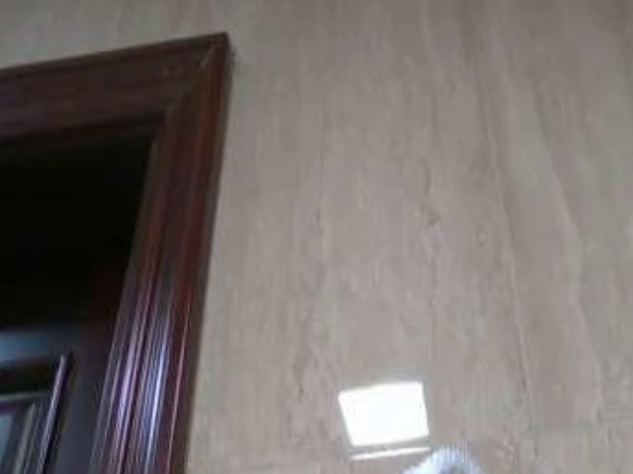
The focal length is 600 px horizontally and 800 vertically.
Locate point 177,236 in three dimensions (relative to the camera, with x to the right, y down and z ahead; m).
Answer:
(-0.114, 0.001, 0.532)

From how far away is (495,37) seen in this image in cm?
60.1

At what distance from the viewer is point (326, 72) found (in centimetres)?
62.4

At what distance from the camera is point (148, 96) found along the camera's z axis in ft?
2.057

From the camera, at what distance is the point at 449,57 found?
0.599 meters

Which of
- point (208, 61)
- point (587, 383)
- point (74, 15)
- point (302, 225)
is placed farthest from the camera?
point (74, 15)

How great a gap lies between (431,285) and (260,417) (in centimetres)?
15.2

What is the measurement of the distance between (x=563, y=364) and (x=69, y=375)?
47.5 centimetres

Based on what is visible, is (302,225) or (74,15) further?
(74,15)

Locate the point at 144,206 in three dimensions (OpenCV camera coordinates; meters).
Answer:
(-0.147, -0.018, 0.561)

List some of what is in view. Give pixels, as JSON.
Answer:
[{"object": "white towel", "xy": [437, 471]}]

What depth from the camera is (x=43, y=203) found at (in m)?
0.663

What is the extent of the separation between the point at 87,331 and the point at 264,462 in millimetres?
304

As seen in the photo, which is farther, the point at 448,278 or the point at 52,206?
the point at 52,206

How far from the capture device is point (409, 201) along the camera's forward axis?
0.516 m

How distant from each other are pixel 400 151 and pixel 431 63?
0.315ft

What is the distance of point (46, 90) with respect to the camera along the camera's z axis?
662 millimetres

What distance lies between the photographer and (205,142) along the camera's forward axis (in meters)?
0.585
